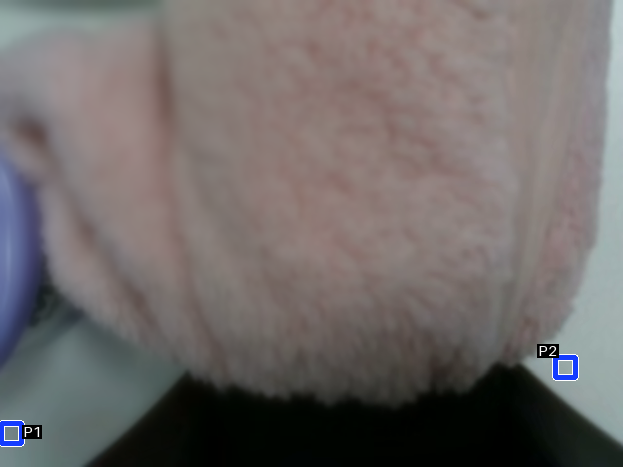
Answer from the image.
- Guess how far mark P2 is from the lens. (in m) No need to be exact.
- It's roughly 0.17 metres from the lens.
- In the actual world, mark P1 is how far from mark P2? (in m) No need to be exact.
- 0.16 metres
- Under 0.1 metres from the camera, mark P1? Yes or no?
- No.
